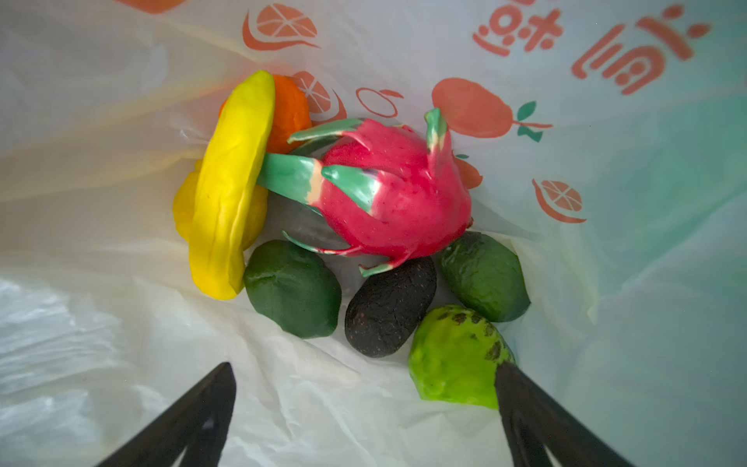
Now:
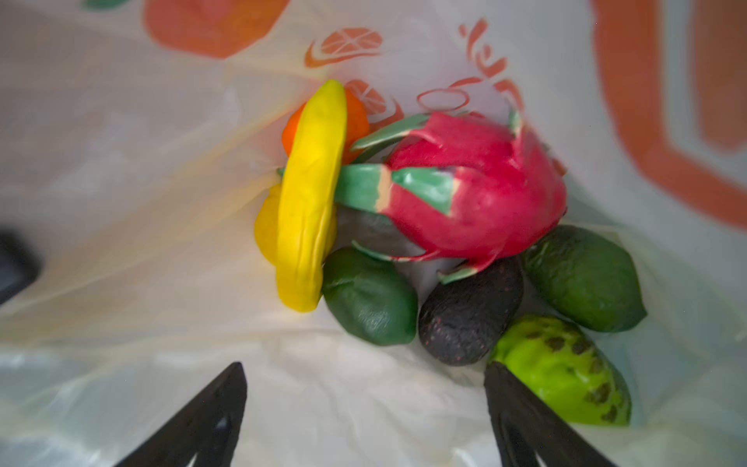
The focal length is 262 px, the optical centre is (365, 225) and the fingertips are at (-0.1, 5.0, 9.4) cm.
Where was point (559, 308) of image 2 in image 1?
[465, 300]
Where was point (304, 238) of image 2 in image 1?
[220, 221]
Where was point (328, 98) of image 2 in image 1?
[255, 87]
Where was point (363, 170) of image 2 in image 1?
[297, 161]
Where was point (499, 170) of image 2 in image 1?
[416, 178]
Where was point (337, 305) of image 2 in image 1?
[258, 298]
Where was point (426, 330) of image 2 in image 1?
[351, 325]
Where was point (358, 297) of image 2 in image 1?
[279, 291]
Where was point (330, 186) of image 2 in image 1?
[249, 172]
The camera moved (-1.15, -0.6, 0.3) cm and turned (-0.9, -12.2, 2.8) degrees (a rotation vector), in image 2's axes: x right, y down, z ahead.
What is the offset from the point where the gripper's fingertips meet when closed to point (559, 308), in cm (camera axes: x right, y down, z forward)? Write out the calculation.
Match in image 1: (465, 300)
Lens distortion: small
With the camera's turn undone = (465, 300) rotated by (0.9, 12.2, -2.8) degrees = (539, 297)
Parallax in x = 539 - 559 = -20 px
Pixels from centre = 539 - 365 = 174 px
Depth = (focal length × move right - pixels from centre × move ahead) / parallax = (262 × (-1.15) - 174 × 0.3) / (-20) = (-301.3 - 52.2) / (-20) = -353.5 / (-20) = 17.7 cm
Right of the camera ≈ 13.2 cm
Down from the camera ≈ 5.2 cm
Offset = (right, down, depth) - fingertips = (13.2, 5.2, 17.7) - (-0.1, 5.0, 9.4) = (13.3, 0.2, 8.3) cm
Would the fingertips close on that exact spot? no
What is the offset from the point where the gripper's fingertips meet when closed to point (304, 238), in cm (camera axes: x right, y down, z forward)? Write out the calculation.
Match in image 1: (220, 221)
Lens distortion: small
With the camera's turn undone = (220, 221) rotated by (0.9, 12.2, -2.8) degrees = (286, 223)
Parallax in x = 286 - 304 = -18 px
Pixels from centre = 286 - 365 = -79 px
Depth = (focal length × move right - pixels from centre × move ahead) / parallax = (262 × (-1.15) - (-79) × 0.3) / (-18) = (-301.3 - (-23.7)) / (-18) = -277.6 / (-18) = 15.4 cm
Right of the camera = (x - centre x) × depth / focal length = (304 - 365) × 15.4 / 262 = -3.6 cm
Down from the camera = (y - centre y) × depth / focal length = (238 - 225) × 15.4 / 262 = 0.8 cm
Offset = (right, down, depth) - fingertips = (-3.6, 0.8, 15.4) - (-0.1, 5.0, 9.4) = (-3.5, -4.2, 6.0) cm
Would the fingertips close on that exact spot? no
